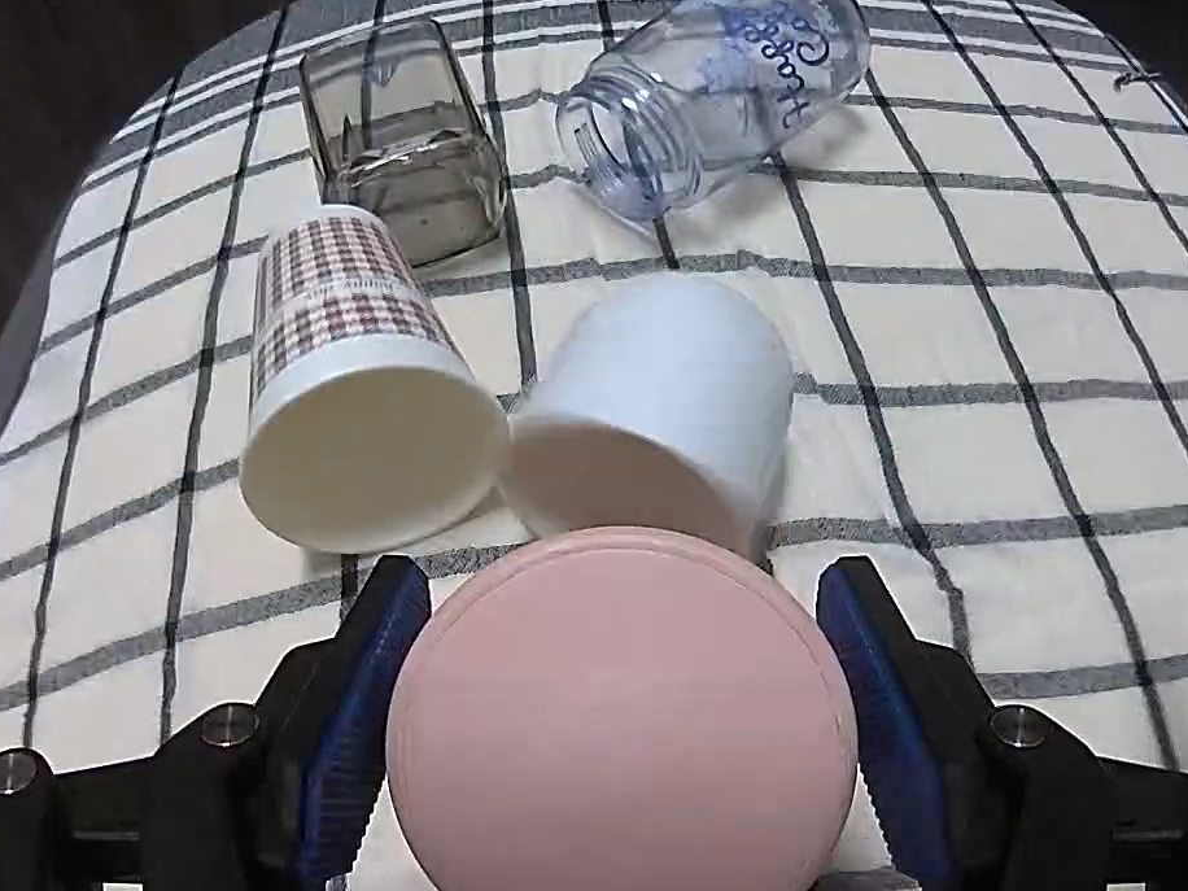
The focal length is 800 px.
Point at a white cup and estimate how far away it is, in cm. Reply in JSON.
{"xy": [671, 385], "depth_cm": 18.5}
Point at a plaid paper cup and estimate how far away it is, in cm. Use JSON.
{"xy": [353, 372], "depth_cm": 18.0}
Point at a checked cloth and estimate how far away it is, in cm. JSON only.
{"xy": [1021, 398], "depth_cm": 25.3}
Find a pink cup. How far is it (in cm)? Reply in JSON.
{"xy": [619, 742], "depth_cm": 8.4}
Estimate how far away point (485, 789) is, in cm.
8.2
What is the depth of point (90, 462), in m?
0.25
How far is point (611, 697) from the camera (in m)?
0.09
